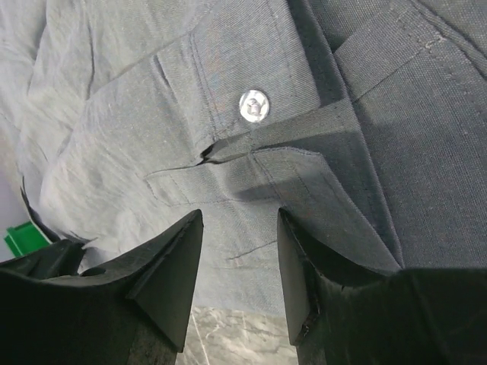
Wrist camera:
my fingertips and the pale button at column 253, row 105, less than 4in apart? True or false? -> True.
